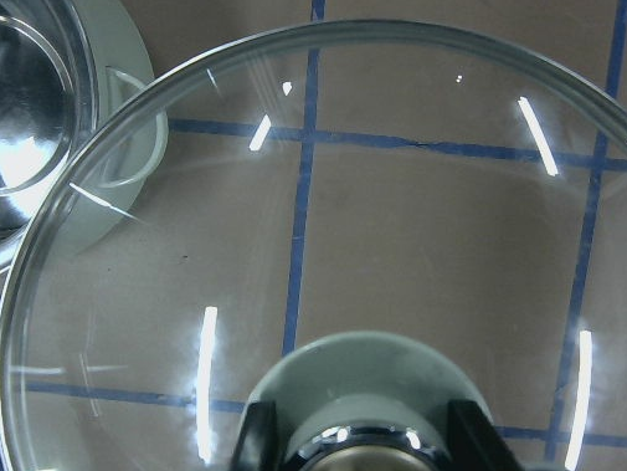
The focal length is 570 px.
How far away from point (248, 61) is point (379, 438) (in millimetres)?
131

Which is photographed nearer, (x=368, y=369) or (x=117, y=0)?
(x=368, y=369)

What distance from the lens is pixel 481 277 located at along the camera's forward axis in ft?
1.57

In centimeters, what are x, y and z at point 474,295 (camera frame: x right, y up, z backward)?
(13.6, -5.0, -48.2)

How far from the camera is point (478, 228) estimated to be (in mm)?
472

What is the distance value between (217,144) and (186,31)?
9.2 centimetres

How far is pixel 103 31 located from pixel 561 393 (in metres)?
0.45

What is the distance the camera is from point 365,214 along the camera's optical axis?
473 millimetres

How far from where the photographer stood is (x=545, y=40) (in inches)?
17.53

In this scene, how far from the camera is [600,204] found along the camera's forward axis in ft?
1.53

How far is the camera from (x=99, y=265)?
485 millimetres

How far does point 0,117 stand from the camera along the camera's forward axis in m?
0.43

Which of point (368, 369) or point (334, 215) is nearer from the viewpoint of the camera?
point (368, 369)

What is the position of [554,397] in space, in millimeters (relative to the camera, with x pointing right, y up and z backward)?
(208, -139, -494)

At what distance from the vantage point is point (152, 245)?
48.5 centimetres

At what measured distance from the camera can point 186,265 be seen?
0.49 meters

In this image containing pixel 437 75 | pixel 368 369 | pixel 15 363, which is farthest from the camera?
pixel 437 75

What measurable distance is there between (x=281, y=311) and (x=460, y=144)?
7.99 inches

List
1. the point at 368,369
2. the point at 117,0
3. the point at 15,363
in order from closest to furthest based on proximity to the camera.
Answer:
the point at 368,369 → the point at 15,363 → the point at 117,0

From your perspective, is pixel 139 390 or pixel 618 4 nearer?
pixel 618 4

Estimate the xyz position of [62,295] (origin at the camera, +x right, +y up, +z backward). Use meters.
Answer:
(-0.206, -0.049, -0.478)

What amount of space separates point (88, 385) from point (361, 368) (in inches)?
14.96

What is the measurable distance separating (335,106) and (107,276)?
238mm
